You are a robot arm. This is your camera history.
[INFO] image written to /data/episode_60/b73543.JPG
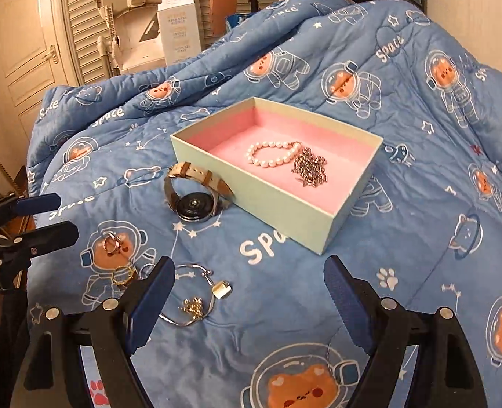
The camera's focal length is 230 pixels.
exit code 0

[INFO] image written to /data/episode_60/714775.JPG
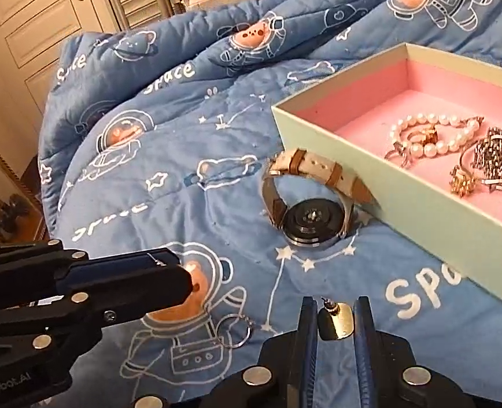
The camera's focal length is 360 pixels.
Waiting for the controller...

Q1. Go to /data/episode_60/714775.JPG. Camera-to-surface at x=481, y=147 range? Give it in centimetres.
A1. 21 cm

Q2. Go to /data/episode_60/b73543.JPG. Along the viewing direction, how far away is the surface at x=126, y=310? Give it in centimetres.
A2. 7 cm

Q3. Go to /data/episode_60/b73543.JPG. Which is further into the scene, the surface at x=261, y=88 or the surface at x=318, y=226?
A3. the surface at x=261, y=88

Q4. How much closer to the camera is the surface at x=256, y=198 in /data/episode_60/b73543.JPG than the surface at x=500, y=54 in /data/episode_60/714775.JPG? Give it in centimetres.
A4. 7 cm

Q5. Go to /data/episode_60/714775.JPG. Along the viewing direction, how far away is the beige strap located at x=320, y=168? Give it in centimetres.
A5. 19 cm

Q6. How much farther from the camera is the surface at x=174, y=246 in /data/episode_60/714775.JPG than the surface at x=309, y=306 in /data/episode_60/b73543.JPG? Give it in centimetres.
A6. 9 cm

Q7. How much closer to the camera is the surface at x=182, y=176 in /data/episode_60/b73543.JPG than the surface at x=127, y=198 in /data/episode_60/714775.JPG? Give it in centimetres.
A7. 11 cm

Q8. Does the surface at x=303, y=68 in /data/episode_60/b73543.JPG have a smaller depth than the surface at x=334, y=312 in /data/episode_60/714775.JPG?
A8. nope

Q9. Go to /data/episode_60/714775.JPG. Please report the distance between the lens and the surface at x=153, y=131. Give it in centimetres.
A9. 38 cm

